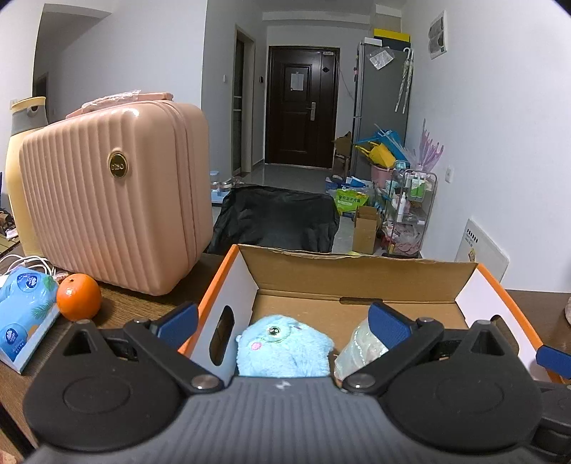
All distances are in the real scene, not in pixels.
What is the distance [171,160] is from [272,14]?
458.4 cm

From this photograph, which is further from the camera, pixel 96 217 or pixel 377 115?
pixel 377 115

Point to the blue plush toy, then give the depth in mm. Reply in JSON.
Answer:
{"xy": [284, 348], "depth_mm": 220}

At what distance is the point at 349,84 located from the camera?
12.483 feet

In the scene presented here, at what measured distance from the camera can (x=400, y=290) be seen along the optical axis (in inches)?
12.71

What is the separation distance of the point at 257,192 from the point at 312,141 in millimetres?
3602

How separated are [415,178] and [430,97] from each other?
790mm

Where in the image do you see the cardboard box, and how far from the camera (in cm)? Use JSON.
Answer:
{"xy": [357, 275], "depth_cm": 31.8}

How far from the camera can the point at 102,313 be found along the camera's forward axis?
0.915ft

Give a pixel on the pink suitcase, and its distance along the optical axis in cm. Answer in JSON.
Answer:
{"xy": [114, 200], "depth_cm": 24.6}

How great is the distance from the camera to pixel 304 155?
14.794 ft

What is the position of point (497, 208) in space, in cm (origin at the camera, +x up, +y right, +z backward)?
(12.9, 92.4, -88.0)

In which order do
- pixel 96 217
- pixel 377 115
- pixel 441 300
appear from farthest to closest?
pixel 377 115, pixel 441 300, pixel 96 217

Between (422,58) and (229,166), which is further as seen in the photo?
(229,166)

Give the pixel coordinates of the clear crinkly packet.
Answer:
(360, 352)

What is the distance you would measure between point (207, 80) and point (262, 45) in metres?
2.064

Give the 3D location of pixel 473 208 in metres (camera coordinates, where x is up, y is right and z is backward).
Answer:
(0.151, 0.957, -1.105)

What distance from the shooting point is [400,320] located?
10.8 cm

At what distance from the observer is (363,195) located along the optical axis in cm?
242.6

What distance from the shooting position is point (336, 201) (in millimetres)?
2471

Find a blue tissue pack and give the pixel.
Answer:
[25,318]

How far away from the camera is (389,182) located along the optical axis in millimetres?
2083

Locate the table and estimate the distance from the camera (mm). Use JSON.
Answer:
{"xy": [143, 303], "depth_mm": 308}
